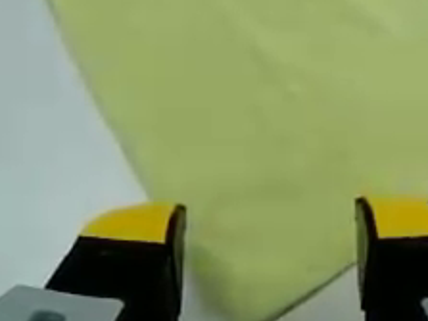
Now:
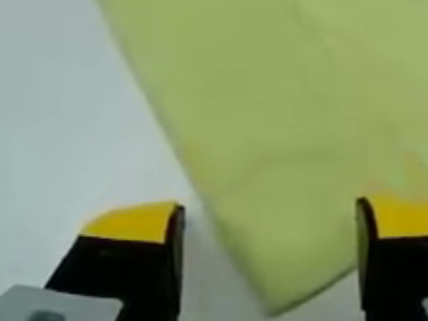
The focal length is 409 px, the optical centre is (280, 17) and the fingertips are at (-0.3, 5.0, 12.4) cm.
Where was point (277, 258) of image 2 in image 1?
[243, 284]
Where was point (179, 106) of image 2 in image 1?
[144, 142]
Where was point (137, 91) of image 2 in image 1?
[104, 128]
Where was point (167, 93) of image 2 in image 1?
[133, 130]
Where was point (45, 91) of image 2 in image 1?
[19, 128]
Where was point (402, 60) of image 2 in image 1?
[357, 91]
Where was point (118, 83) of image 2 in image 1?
[86, 121]
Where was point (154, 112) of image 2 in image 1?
[122, 149]
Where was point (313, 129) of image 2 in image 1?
[272, 162]
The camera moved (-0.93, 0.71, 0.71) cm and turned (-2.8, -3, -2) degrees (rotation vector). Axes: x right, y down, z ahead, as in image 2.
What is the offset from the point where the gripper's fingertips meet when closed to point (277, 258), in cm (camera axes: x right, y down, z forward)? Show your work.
In image 1: (243, 284)
Lens distortion: too large to triangulate
Depth by eye ≈ 11.9 cm
Right of the camera ≈ -0.1 cm
Down from the camera ≈ 8.0 cm
Offset = (right, down, depth) - fingertips = (-0.1, 8.0, 11.9) - (-0.3, 5.0, 12.4) = (0.2, 3.0, -0.5) cm
If I closed now, would that point be between the fingertips? no
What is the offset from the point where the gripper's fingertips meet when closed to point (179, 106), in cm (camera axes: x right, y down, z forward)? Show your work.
In image 1: (144, 142)
Lens distortion: too large to triangulate
Depth by eye ≈ 14.8 cm
Right of the camera ≈ -3.8 cm
Down from the camera ≈ 3.4 cm
Offset = (right, down, depth) - fingertips = (-3.8, 3.4, 14.8) - (-0.3, 5.0, 12.4) = (-3.5, -1.6, 2.4) cm
If I closed now, would that point be between the fingertips? no
